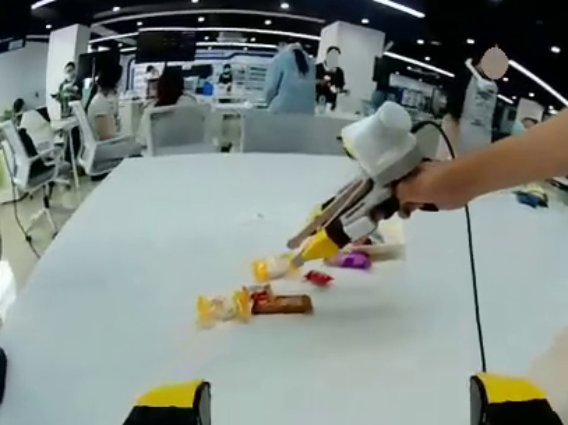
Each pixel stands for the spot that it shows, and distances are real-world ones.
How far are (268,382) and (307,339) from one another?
8.2cm

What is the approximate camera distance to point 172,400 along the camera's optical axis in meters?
0.085

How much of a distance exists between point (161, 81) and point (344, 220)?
6.562ft

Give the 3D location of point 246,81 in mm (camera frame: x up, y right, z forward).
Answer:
(2787, -881, 5868)

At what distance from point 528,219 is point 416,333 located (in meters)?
0.894

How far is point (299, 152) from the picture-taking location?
1.387 meters

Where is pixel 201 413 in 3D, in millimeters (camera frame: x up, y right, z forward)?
(-67, -32, 82)

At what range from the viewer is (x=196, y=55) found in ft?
8.330

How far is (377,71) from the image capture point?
367.1cm

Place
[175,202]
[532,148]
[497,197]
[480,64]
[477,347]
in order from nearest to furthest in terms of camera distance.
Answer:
[532,148], [477,347], [175,202], [497,197], [480,64]

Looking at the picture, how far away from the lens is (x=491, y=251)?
0.585 meters

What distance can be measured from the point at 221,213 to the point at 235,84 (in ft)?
19.424

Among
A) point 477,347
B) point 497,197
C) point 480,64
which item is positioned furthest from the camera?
point 480,64

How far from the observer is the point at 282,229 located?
61.2cm

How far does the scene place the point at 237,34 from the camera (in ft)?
18.753

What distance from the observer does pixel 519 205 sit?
994mm

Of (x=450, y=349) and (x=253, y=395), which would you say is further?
(x=450, y=349)

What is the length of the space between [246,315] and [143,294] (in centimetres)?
16.7

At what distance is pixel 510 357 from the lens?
29.5 cm

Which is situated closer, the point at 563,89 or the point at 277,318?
the point at 277,318

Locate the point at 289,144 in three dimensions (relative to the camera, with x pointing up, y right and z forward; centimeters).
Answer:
(31.4, 2.0, 134.1)

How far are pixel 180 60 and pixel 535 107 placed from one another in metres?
6.330

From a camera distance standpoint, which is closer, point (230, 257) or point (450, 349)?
point (450, 349)
